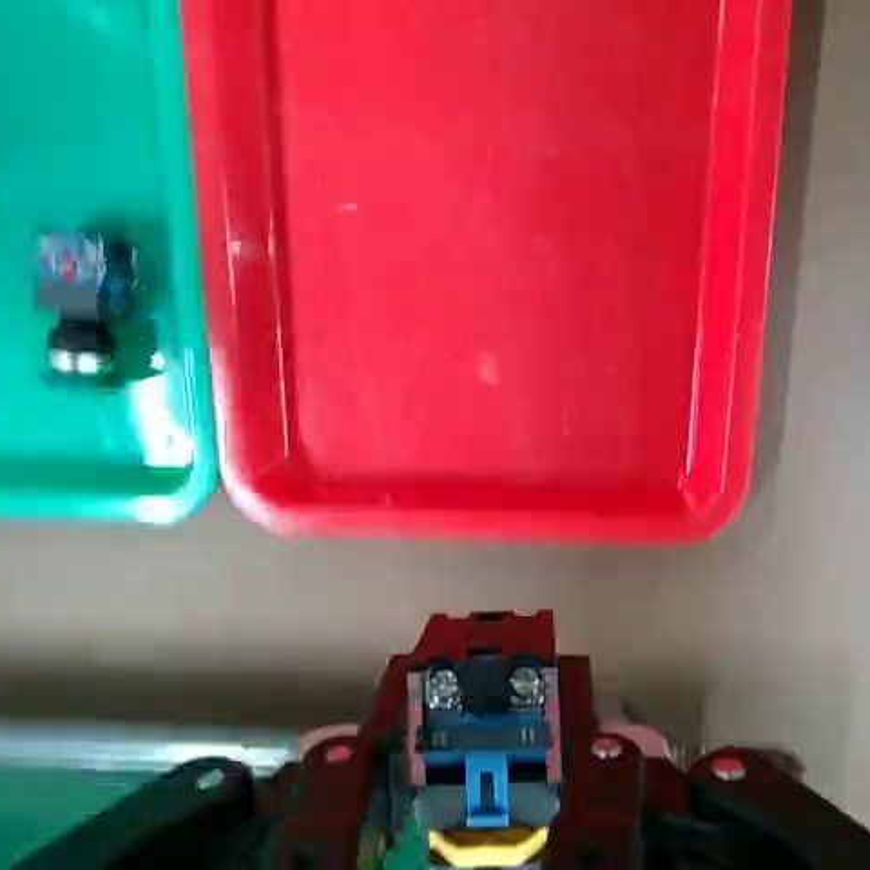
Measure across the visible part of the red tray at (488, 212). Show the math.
Real size ≈ 26.1 cm
Edges: (205, 270), (767, 270)
Size in the image = 767 − 205 = 562 px
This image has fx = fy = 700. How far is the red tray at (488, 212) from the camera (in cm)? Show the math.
Depth = focal length × real size / size in the image = 700 × 26.1 / 562 = 32.5 cm
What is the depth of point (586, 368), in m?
0.36
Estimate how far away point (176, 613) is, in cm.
40.5
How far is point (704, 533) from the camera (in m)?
0.35
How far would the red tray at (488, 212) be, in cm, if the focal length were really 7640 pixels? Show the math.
Depth = focal length × real size / size in the image = 7640 × 26.1 / 562 = 354.8 cm
